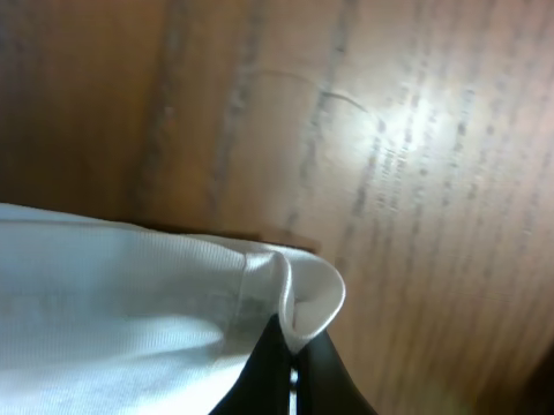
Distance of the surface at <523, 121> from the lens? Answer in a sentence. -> From the viewpoint of this photo, the surface at <523, 121> is 8.6cm away.
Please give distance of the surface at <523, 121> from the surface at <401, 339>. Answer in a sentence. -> A straight line from the surface at <523, 121> to the surface at <401, 339> would be 7.0cm long.
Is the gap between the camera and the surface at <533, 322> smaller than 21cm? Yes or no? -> yes
